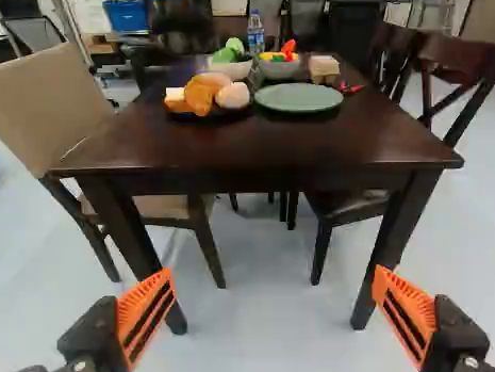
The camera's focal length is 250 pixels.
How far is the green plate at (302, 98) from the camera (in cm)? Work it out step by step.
Physical size ≈ 26.0 cm
Edges: (253, 98), (343, 98)
Apparent size = 343 − 253 = 90 px
Depth = focal length × physical size ÷ apparent size = 250 × 26.0 ÷ 90 = 72.2 cm
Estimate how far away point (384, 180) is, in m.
0.550
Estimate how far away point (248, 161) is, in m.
0.494
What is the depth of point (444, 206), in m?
1.523
